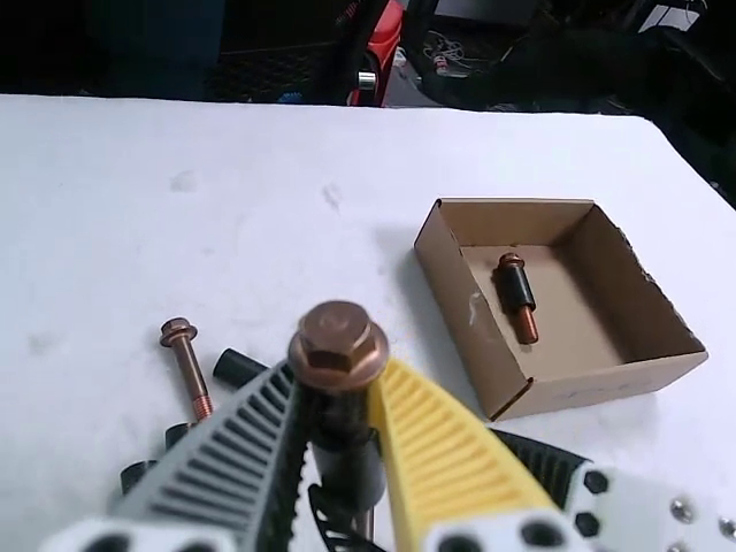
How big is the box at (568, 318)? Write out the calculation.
Physical span ≈ 15.5 cm
Opposite edges: (518, 199), (603, 401)
Span in pixels = √((603 − 518)² + (401 − 199)²) = 219 px
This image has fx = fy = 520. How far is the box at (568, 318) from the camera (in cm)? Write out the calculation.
Distance from the camera = focal length × physical span ÷ span in pixels = 520 × 15.5 ÷ 219 = 36.8 cm
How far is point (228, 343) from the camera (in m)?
0.306
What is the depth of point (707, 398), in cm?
38.5
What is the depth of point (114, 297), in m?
0.305
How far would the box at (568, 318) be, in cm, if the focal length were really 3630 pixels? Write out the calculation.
Distance from the camera = focal length × physical span ÷ span in pixels = 3630 × 15.5 ÷ 219 = 256.9 cm
